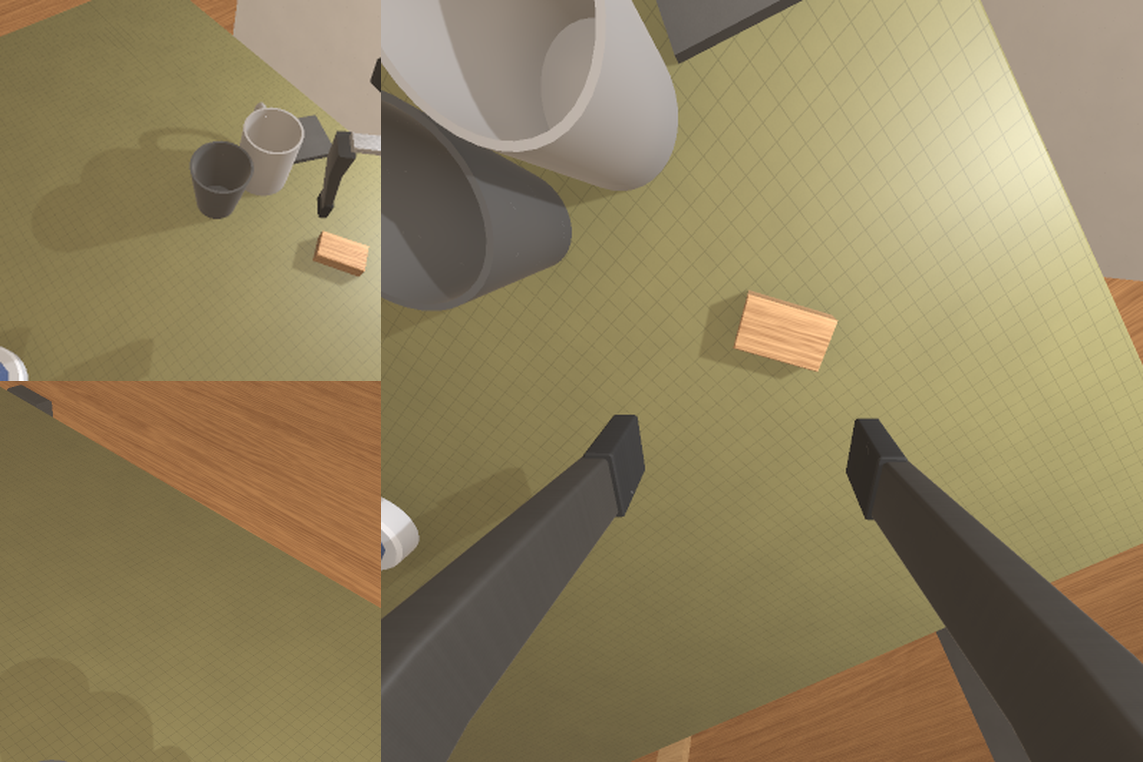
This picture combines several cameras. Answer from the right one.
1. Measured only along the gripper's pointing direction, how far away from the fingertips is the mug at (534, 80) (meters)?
0.130 m
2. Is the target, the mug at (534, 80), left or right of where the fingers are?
left
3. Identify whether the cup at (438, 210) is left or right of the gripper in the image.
left
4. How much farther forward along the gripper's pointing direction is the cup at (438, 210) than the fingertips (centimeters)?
10.8 cm
